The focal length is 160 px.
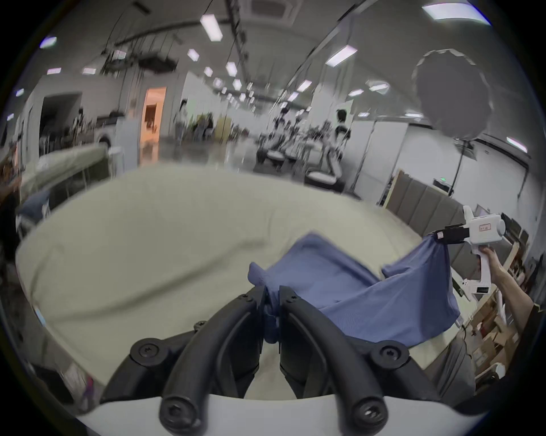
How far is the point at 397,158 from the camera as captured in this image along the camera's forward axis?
216.0 centimetres

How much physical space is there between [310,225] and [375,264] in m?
0.30

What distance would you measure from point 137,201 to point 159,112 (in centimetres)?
798.0

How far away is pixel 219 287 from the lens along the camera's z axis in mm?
295

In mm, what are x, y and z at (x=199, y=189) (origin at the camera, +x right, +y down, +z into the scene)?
(-343, -138, 696)

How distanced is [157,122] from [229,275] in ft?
27.64

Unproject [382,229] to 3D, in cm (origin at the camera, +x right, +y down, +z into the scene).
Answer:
(66.3, 6.3, 83.5)

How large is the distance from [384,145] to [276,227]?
3.28 metres

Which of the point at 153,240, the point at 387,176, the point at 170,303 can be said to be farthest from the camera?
the point at 387,176

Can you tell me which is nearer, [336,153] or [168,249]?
[168,249]

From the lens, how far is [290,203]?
0.80 metres

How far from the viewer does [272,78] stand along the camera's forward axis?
20.113 feet

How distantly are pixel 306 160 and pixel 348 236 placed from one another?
4.36 meters

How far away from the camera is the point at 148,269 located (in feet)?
0.88

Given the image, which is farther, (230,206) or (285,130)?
(285,130)

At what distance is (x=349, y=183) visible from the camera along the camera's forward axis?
3661 millimetres

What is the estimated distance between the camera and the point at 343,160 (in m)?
4.04

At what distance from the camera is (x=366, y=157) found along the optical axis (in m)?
3.07

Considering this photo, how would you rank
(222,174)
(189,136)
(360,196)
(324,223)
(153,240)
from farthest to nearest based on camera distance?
1. (189,136)
2. (360,196)
3. (222,174)
4. (324,223)
5. (153,240)

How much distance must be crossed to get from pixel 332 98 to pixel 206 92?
19.668 feet

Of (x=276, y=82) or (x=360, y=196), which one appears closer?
(x=360, y=196)

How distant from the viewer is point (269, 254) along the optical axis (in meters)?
0.43

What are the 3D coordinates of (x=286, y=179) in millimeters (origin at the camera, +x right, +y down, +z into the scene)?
(276, -848, 3379)
